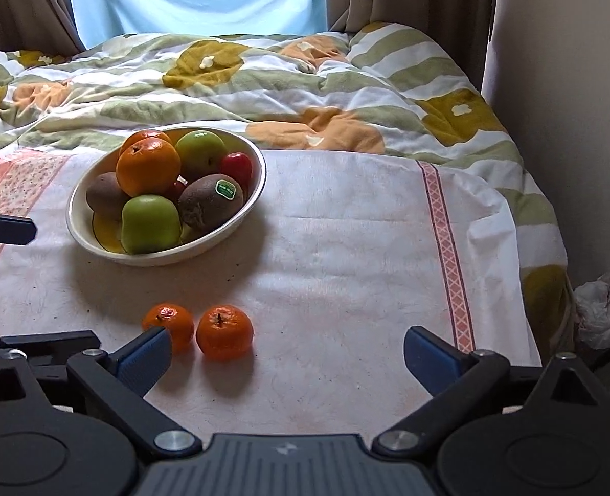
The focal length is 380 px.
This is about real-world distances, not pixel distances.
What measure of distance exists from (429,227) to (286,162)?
0.17 metres

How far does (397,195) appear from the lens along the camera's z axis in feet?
1.24

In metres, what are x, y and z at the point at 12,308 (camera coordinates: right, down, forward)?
(-0.273, 0.059, 0.277)

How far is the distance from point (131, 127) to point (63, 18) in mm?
1011

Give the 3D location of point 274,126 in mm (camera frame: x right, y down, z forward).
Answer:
(-61, -255, 770)

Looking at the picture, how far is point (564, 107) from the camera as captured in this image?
2.548 ft

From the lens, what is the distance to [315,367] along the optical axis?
257 mm

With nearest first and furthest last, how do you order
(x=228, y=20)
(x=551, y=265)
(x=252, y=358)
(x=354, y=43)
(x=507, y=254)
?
(x=252, y=358) → (x=507, y=254) → (x=551, y=265) → (x=354, y=43) → (x=228, y=20)

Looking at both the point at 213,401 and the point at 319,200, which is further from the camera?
the point at 319,200

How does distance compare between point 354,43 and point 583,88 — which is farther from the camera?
point 354,43

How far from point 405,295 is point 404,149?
510 mm

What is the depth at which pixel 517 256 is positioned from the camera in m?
0.26

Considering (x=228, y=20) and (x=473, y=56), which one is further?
(x=228, y=20)

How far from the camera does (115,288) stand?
0.980 feet

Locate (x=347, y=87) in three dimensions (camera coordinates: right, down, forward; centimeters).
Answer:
(10.6, -38.4, 85.6)

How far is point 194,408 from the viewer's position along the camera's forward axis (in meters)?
0.23

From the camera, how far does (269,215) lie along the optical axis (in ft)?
1.18

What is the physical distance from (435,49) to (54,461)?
1.18 metres

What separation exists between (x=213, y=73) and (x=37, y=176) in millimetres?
646

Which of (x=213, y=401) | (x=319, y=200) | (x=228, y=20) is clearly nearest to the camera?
(x=213, y=401)

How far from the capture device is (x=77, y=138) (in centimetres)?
82.7

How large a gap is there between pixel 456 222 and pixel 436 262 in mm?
58

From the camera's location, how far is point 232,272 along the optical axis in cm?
31.3
